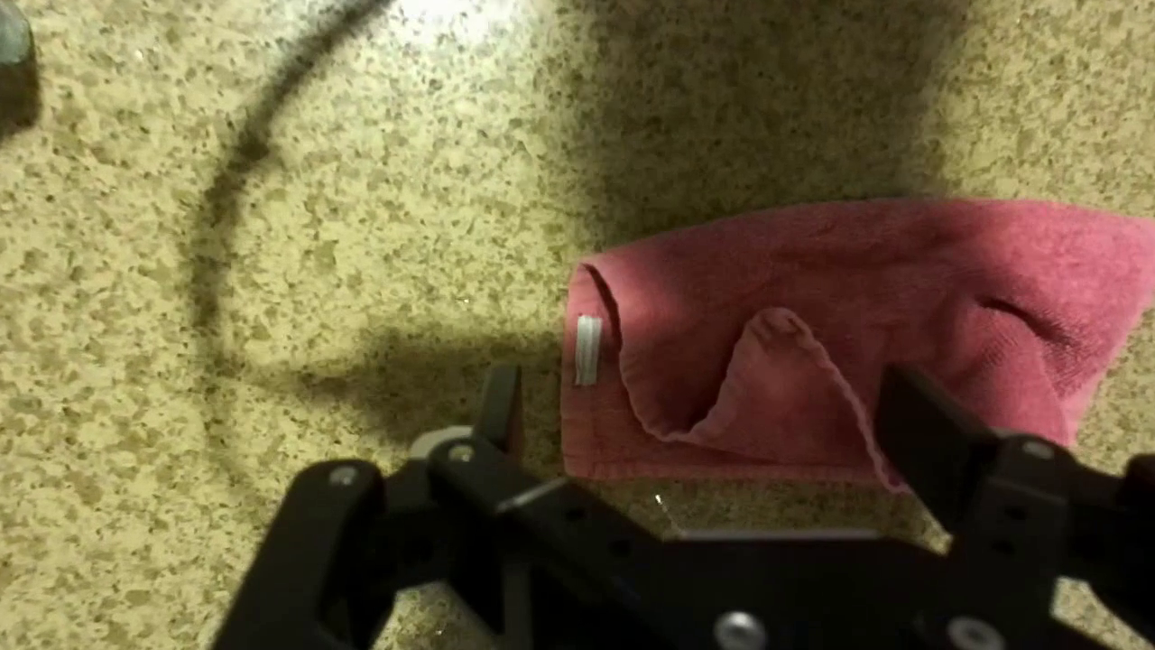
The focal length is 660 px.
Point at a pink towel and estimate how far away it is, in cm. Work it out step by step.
Location: (755, 310)
Edge pixels: (564, 340), (1120, 345)
Span in pixels = sqrt((1120 - 564)^2 + (345 - 340)^2) = 556 px
Real span ≈ 24.6 cm
Distance from the camera = focal length * real span / span in pixels = 660 * 24.6 / 556 = 29.2 cm
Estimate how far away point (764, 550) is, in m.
0.09
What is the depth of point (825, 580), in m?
0.09
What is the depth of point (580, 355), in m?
0.27
